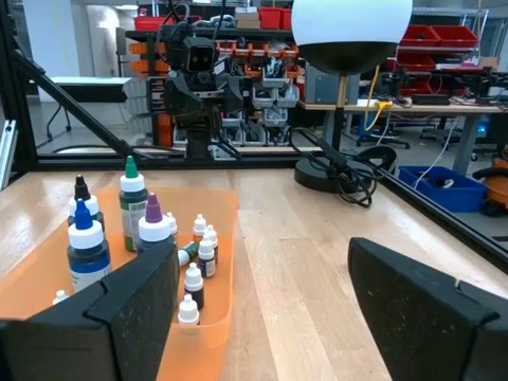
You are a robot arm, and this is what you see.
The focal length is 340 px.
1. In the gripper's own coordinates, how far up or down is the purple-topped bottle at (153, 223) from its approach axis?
77 mm down.
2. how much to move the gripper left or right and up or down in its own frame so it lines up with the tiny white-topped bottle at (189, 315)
46 mm left / 136 mm down.
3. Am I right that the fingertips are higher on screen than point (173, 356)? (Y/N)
Y.
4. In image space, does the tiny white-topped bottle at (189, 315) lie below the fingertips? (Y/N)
Y.
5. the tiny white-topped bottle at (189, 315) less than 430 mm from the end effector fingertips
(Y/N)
Y.
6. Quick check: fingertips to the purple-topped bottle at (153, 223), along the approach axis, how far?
About 179 mm.
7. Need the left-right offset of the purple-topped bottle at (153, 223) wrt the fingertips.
81 mm left.
